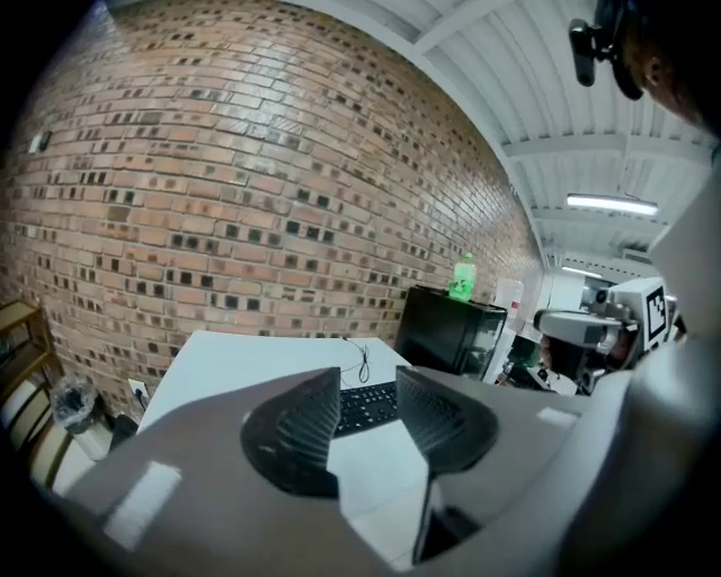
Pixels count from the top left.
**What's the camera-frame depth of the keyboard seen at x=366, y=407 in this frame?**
36.7 cm

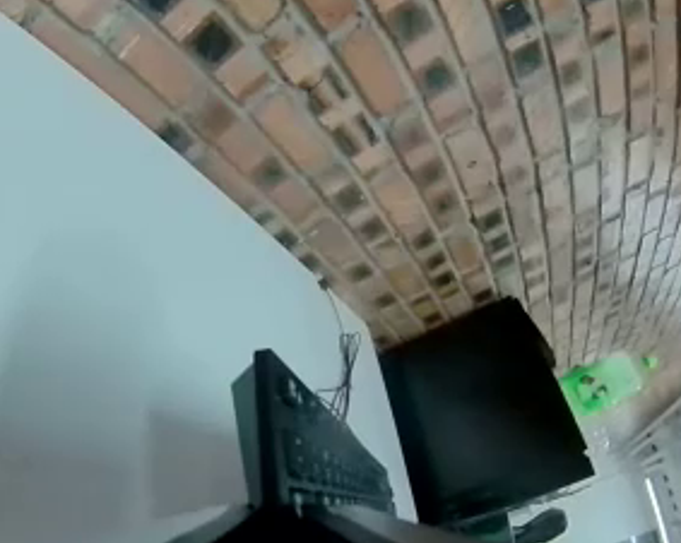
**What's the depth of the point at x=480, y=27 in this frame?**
39.1 cm

